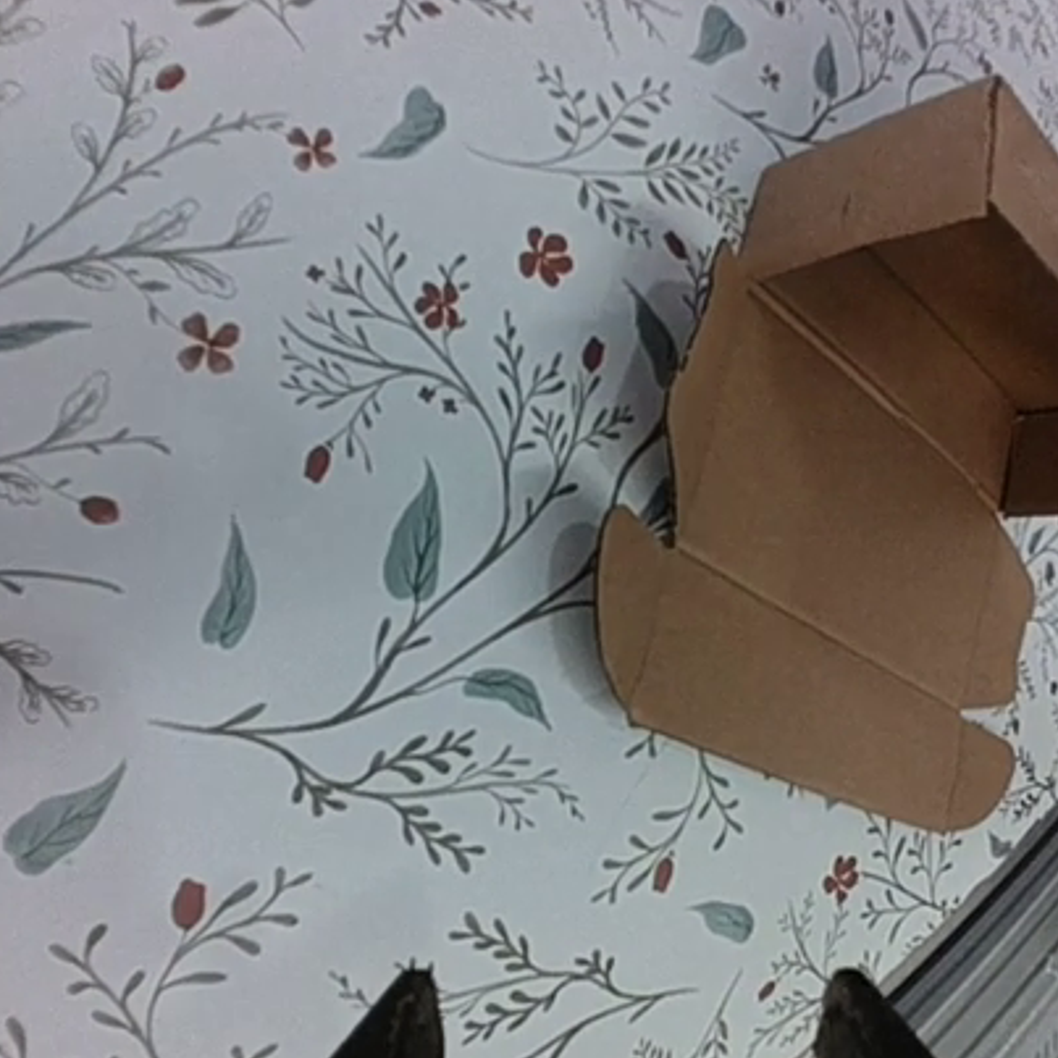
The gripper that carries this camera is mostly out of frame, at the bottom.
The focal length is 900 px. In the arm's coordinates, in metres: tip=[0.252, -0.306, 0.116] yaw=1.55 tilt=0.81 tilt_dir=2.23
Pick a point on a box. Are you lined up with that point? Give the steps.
Box: pixel (920, 316)
Going straight down, the gripper lands at: (296, 810)
Gap right in the picture ≈ 0.215 m
Gap up in the picture ≈ 0.151 m
Picture right, in the arm's axes = (cos(yaw), sin(yaw)) = (cos(1.55), sin(1.55)) = (0.021, 1.000)
Picture up, in the arm's axes = (-sin(yaw), cos(yaw)) = (-1.000, 0.021)
Move = gap right × picture right + gap up × picture up = 0.215 × (0.021, 1.000) + 0.151 × (-1.000, 0.021) = (-0.146, 0.218) m
Goal = tip + move = (0.252, -0.306) + (-0.146, 0.218) = (0.106, -0.088) m
Distance to move = √((-0.146)² + 0.218²) = 0.262 m
Lined up (within 0.02 m)? 0.262 ≥ 0.02, so no
